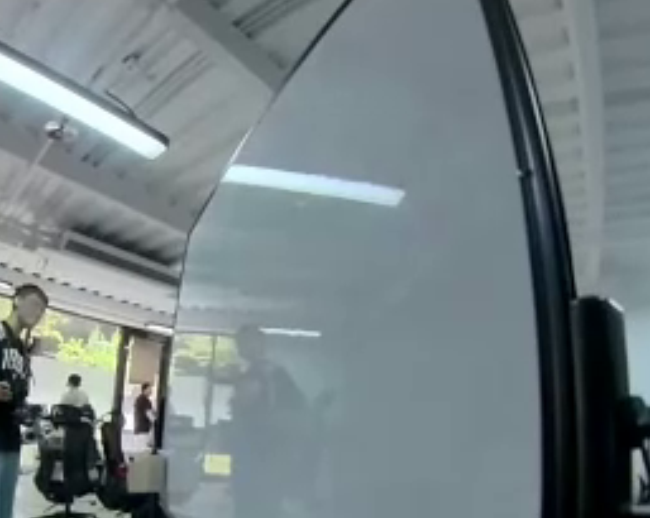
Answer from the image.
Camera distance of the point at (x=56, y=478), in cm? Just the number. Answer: 199.4
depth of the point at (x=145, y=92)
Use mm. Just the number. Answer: 1918
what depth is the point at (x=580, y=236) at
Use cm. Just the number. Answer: 287.7
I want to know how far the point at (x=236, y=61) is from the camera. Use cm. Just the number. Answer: 157.2
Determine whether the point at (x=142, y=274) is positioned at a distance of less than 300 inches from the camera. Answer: yes
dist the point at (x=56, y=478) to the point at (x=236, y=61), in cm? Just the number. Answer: 270.4
